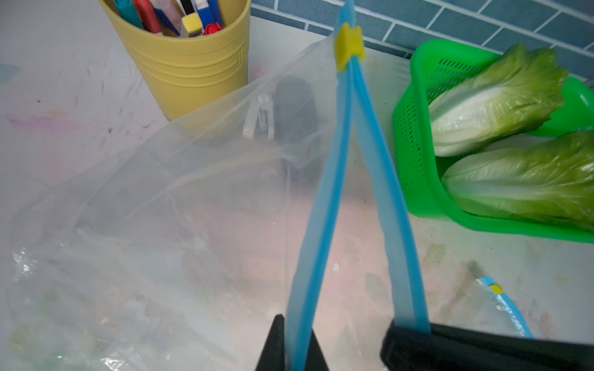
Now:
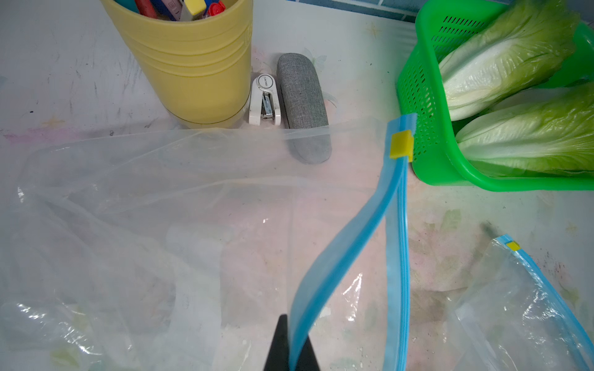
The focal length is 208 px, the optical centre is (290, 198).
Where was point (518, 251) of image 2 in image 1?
[501, 295]
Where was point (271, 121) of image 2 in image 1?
[264, 136]
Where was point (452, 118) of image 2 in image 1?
[440, 153]
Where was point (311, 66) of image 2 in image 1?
[309, 89]
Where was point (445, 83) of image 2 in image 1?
[434, 120]
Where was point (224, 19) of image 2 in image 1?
[218, 38]
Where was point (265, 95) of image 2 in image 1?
[262, 111]
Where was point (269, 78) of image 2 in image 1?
[267, 96]
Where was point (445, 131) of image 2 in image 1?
[429, 164]
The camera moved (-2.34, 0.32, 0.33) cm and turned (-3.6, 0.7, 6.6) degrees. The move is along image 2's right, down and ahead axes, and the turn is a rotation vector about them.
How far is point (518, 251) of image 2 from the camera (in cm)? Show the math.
Same point in image 1: (501, 295)
Lens distortion: small, but non-square pixels can throw off triangulation
Depth by eye ≈ 31.4 cm
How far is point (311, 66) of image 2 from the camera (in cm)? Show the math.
Same point in image 1: (309, 89)
Lens distortion: small, but non-square pixels can throw off triangulation
Depth by eye ≈ 30.3 cm
